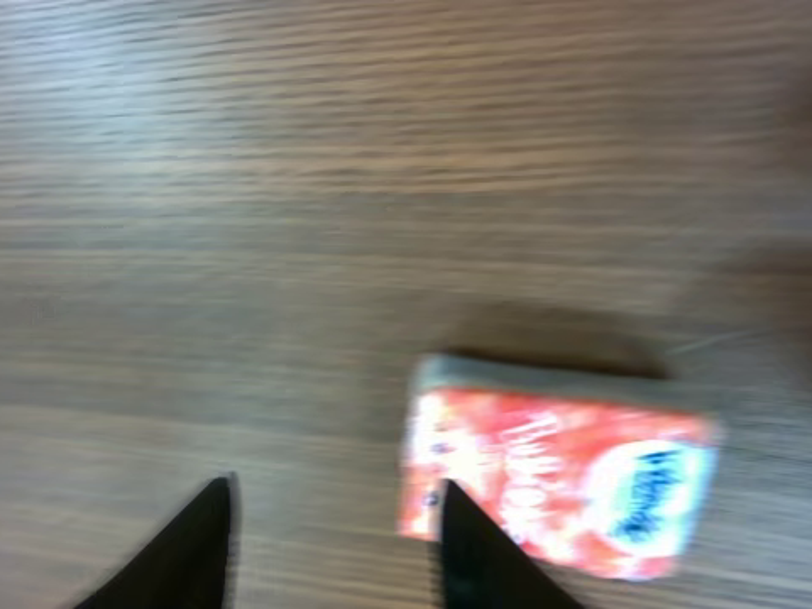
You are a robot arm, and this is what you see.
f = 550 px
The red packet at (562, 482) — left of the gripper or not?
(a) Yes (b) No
(b) No
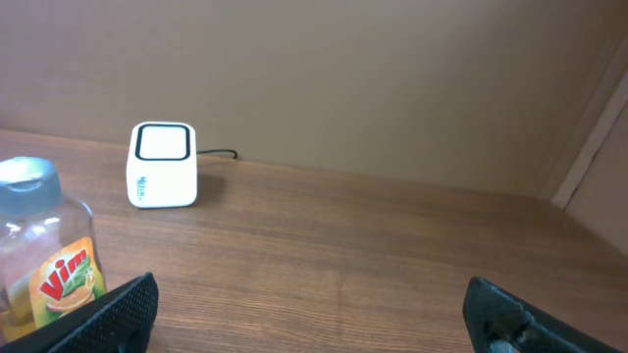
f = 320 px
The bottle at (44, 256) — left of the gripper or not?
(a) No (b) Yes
(b) Yes
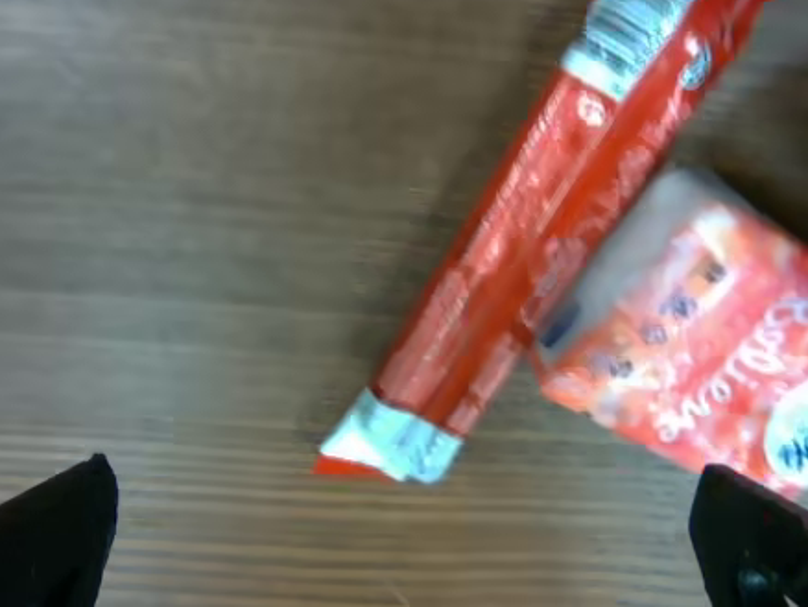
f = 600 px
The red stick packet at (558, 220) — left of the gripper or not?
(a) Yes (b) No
(b) No
